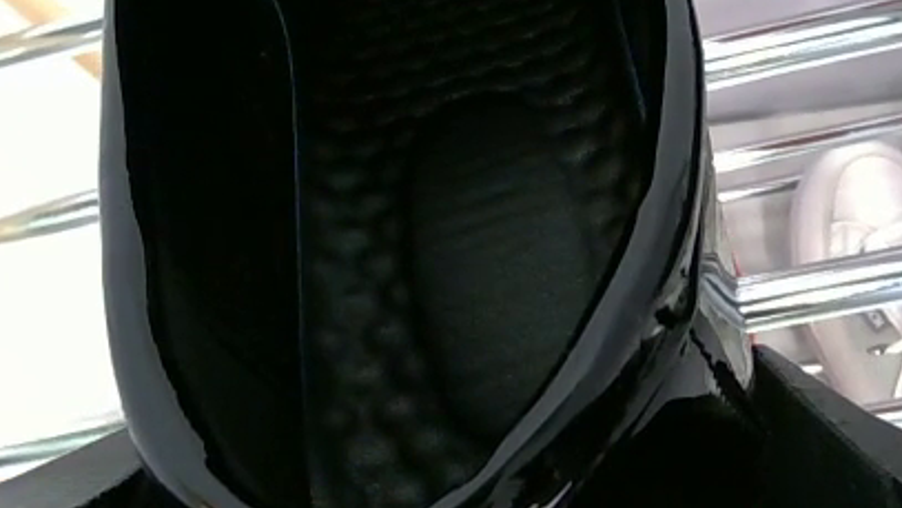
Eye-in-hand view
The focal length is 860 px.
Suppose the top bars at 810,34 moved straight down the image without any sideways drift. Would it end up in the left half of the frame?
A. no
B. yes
A
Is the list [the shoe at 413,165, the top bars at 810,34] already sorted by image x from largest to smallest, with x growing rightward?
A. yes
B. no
B
